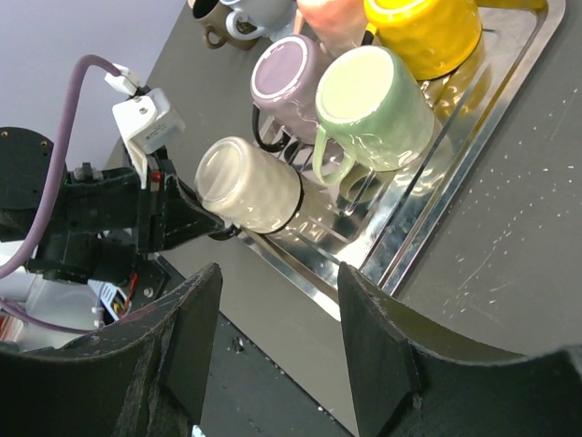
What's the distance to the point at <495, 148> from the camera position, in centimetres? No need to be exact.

It's about 31 cm away.

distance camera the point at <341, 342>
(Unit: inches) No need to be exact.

It's about 14 in away.

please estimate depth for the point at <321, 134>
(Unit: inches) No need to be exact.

It's 13 in away.

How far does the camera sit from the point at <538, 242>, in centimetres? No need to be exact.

Close to 28 cm.

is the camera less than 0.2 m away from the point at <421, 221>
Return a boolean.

false

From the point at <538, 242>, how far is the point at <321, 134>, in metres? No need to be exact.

About 0.19 m.

